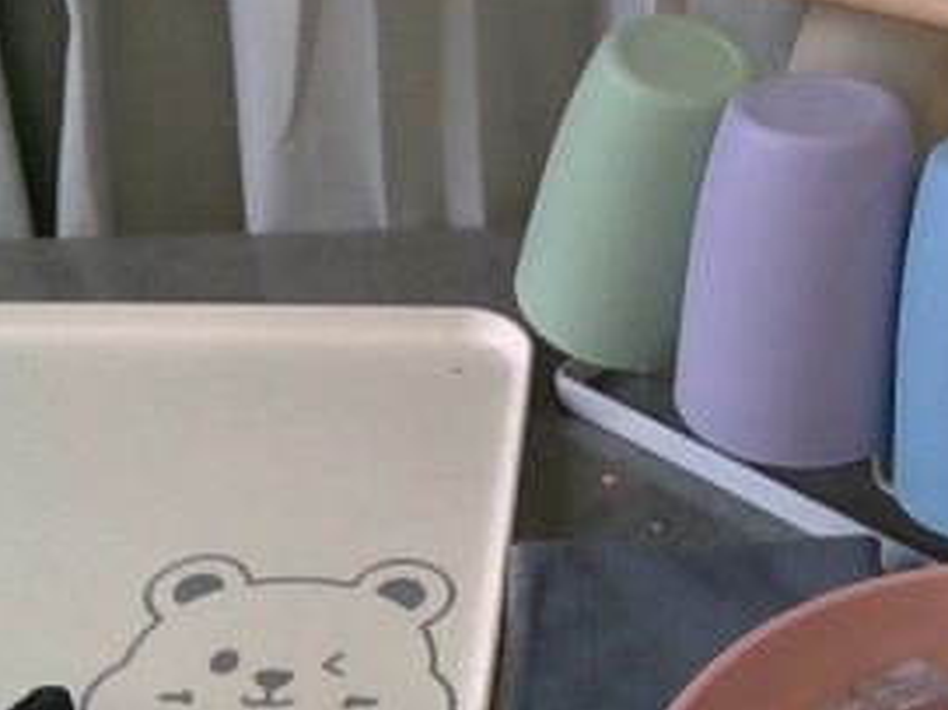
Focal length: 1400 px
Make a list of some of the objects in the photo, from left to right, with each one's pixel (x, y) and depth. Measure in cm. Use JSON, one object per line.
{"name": "green cup", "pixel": [599, 274], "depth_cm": 47.6}
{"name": "purple cup", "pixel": [809, 180], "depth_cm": 39.4}

